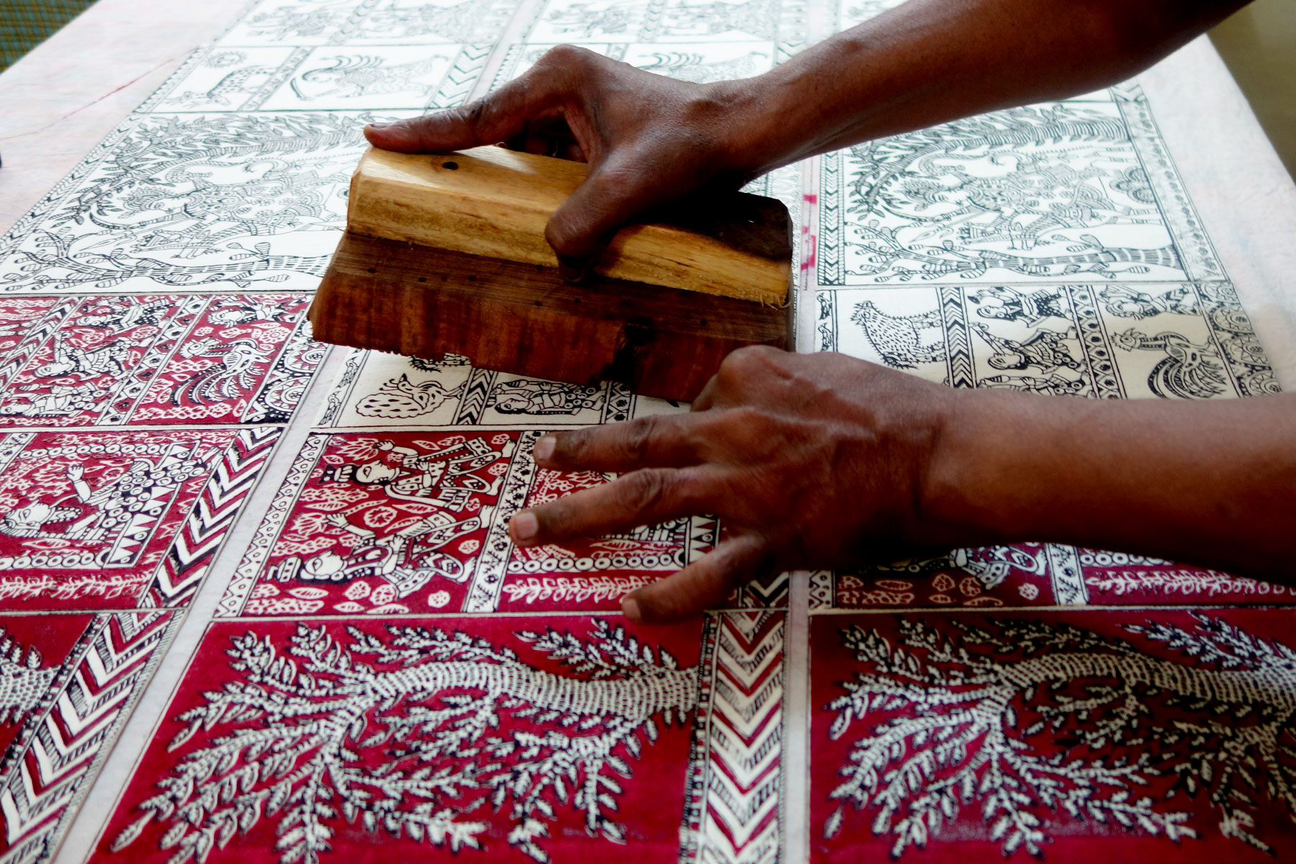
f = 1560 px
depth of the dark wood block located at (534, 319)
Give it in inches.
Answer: 23.3 in.
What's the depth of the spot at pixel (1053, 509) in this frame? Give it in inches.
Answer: 19.4 in.
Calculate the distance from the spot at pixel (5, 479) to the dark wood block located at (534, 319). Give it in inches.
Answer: 8.3 in.
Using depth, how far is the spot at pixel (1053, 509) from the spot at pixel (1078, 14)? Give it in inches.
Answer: 9.8 in.
